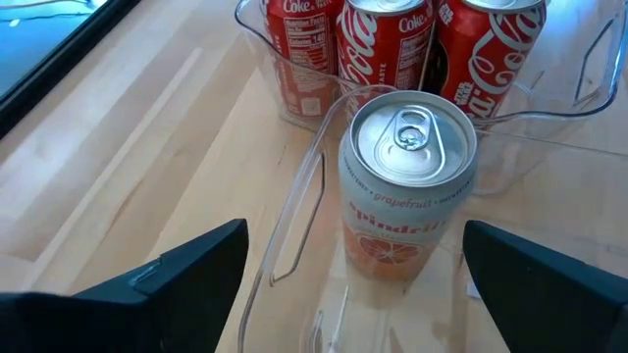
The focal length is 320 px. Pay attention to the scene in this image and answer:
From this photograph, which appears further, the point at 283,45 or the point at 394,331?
the point at 283,45

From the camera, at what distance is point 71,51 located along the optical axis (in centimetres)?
40.3

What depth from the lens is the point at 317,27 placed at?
22.7cm

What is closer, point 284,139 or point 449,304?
point 449,304

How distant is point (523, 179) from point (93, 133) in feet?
1.372

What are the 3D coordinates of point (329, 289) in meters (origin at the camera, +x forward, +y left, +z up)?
(0.229, -0.009, -0.079)

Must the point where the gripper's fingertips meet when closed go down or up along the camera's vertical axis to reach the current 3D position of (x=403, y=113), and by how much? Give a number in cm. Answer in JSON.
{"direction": "up", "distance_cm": 4.9}

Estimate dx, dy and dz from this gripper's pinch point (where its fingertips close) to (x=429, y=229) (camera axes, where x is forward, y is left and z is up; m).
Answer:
(0.037, -0.042, -0.004)

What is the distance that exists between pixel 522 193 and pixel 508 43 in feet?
0.408

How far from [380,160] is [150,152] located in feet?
0.864

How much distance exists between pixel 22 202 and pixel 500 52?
415 mm

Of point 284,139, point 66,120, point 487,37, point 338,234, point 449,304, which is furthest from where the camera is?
point 66,120

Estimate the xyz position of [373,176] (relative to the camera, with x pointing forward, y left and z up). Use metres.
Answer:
(0.133, -0.024, 0.002)

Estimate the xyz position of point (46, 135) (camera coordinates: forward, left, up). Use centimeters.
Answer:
(34.0, 29.3, 4.8)

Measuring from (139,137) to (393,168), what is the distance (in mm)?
292

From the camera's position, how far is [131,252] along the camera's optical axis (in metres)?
0.258

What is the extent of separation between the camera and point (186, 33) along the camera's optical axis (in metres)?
0.421

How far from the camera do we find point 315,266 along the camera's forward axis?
239 millimetres

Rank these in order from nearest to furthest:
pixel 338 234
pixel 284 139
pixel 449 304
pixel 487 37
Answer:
pixel 487 37 → pixel 449 304 → pixel 338 234 → pixel 284 139

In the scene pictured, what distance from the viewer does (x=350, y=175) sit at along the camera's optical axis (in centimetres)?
14.4

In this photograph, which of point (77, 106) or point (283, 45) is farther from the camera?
point (77, 106)

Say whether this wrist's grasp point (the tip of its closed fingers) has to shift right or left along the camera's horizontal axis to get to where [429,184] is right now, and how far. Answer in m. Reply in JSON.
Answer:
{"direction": "right", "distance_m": 0.035}

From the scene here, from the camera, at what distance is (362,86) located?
0.753ft

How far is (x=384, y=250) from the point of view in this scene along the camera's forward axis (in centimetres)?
17.6

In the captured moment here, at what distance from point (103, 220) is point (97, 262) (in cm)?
3.9

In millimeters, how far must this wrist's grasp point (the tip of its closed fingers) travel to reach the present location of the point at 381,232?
53

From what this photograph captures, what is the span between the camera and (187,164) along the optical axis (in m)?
0.302
